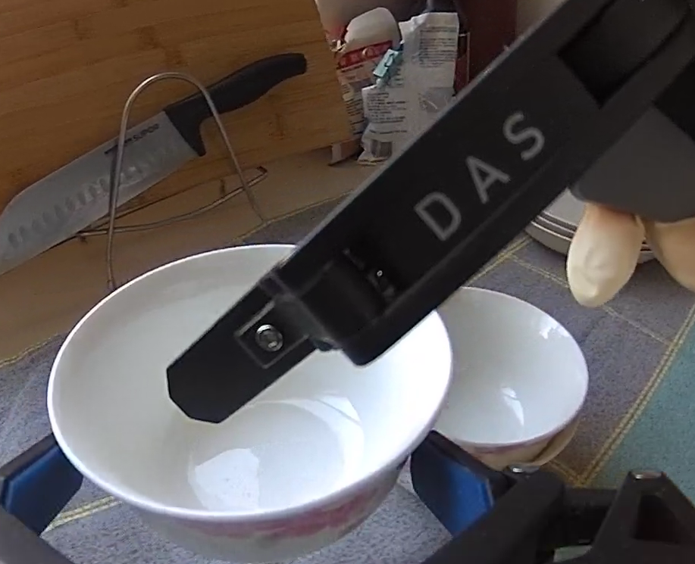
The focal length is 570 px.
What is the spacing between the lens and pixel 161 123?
0.400 metres

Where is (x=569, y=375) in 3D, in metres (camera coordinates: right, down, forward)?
(0.107, 0.043, 0.254)

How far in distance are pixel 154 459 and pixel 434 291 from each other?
10.3cm

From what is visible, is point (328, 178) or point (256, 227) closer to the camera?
point (256, 227)

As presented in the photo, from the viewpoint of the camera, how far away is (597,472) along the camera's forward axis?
0.280 meters

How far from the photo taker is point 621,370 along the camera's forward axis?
34.1 cm

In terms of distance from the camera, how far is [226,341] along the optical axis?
10.0 centimetres

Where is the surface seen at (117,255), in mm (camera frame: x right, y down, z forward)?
(-190, -23, 443)

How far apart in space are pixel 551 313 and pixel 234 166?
0.268 meters

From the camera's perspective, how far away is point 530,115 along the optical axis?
0.219ft

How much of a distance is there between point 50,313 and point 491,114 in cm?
39.7

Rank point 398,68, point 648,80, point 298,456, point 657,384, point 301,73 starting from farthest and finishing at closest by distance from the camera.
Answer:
point 398,68 → point 301,73 → point 657,384 → point 298,456 → point 648,80

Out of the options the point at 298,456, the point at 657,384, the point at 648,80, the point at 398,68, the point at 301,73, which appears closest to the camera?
the point at 648,80

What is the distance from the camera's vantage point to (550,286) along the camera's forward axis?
1.356 feet

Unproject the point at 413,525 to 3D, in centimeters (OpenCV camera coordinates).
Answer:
(3.5, 11.6, 25.5)

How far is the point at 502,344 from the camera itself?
29.1 cm

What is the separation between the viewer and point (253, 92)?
17.15 inches

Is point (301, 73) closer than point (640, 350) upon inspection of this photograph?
No

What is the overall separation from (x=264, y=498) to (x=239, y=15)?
41.5 cm

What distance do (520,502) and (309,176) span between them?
502 mm

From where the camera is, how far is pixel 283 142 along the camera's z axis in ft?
1.560

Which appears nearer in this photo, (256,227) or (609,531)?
(609,531)

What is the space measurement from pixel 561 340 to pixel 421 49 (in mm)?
393
